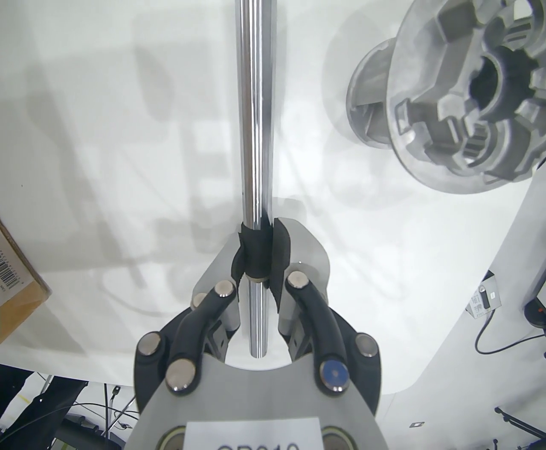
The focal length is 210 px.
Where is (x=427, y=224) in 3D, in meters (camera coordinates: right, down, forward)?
(0.098, -0.001, 0.125)

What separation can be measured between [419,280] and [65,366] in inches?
15.45

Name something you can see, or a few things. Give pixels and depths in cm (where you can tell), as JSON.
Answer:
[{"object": "steel rod", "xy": [255, 106], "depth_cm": 7.6}, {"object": "metal hub", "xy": [465, 98]}]

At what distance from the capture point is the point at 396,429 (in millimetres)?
1513

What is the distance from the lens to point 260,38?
66mm

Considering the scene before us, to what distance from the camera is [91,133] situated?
111 mm

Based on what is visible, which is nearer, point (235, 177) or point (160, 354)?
point (160, 354)

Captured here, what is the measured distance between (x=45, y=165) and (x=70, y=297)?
0.121 meters

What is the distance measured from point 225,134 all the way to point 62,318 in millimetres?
239

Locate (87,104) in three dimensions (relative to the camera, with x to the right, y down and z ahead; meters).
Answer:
(-0.097, -0.066, 0.104)

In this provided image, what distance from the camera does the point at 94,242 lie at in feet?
0.473

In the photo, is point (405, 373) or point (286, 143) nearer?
point (286, 143)

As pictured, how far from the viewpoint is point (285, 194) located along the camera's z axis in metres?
0.120

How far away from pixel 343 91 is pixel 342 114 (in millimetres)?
10

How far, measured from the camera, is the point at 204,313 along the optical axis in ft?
0.244

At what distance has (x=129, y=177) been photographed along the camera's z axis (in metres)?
0.121

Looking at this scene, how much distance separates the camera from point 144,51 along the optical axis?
9.3cm
